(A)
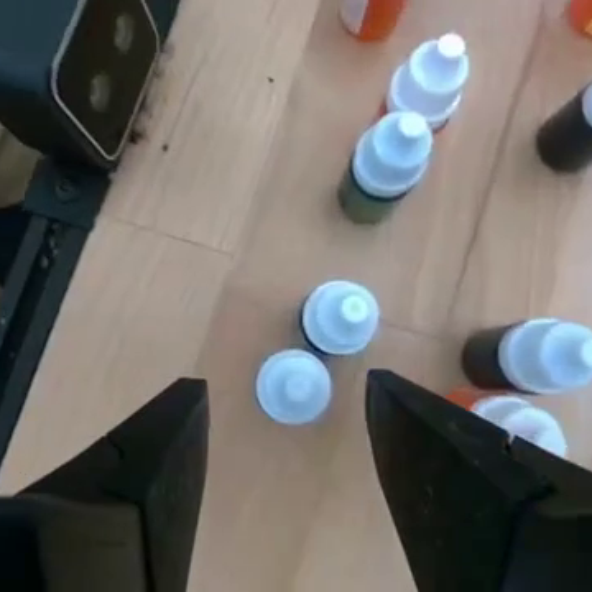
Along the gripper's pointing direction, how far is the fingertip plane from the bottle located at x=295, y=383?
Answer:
1 centimetre
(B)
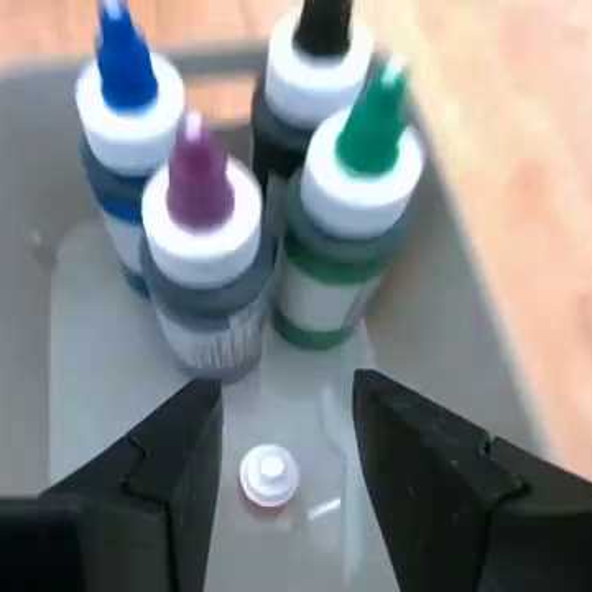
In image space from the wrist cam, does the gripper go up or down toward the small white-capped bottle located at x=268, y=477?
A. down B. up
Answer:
A.
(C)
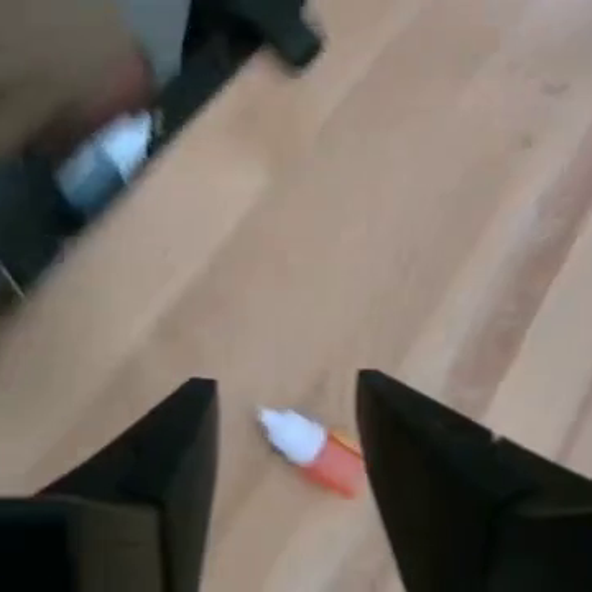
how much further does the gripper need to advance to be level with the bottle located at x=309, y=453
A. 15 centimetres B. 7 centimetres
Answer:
B.
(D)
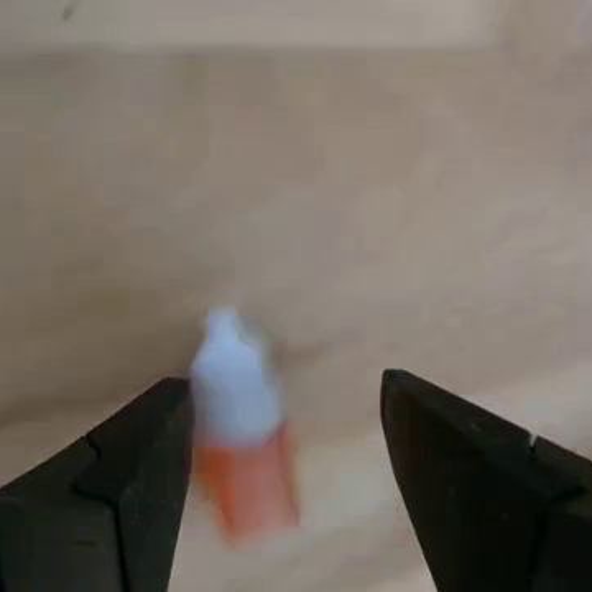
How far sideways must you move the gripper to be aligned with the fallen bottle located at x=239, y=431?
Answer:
left 1 centimetre
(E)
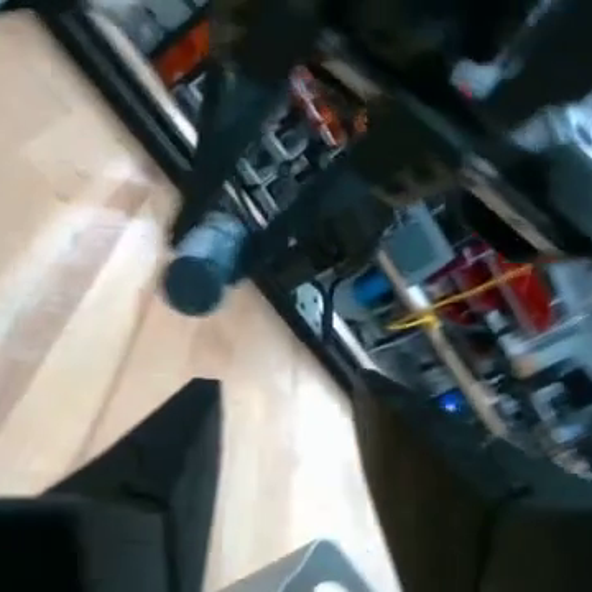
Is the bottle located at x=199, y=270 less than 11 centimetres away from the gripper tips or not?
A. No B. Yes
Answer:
B.
